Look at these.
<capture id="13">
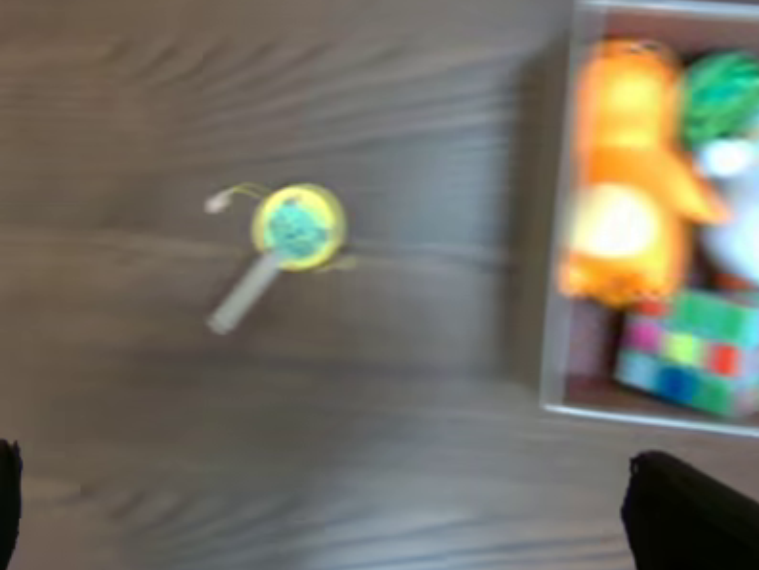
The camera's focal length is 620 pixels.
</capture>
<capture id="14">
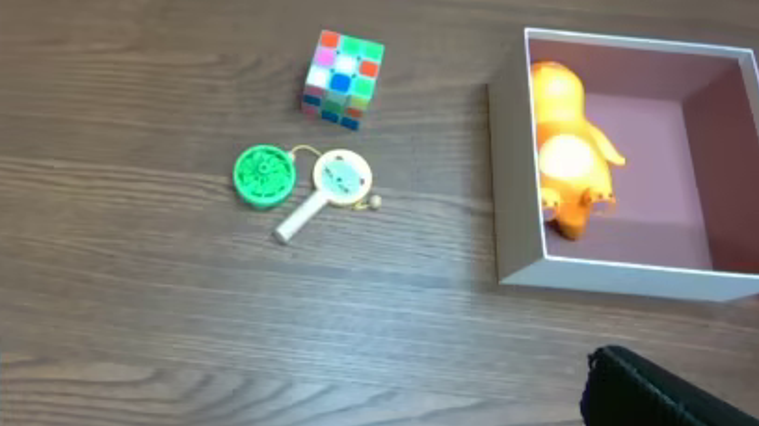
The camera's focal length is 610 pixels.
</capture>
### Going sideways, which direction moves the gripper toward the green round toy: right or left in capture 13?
Right.

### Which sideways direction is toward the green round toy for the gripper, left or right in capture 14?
Left.

